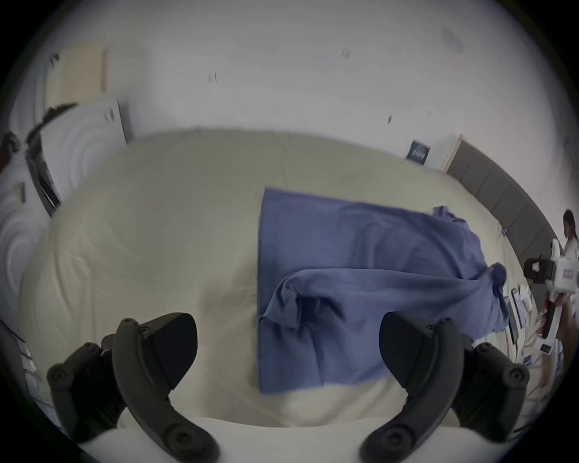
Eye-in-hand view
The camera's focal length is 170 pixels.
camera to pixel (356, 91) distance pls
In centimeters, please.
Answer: 64
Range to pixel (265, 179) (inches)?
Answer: 15
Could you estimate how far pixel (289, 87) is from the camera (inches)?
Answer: 26
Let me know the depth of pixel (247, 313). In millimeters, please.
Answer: 183
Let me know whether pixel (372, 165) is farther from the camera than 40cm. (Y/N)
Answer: Y.
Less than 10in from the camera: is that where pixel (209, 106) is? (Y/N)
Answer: N.
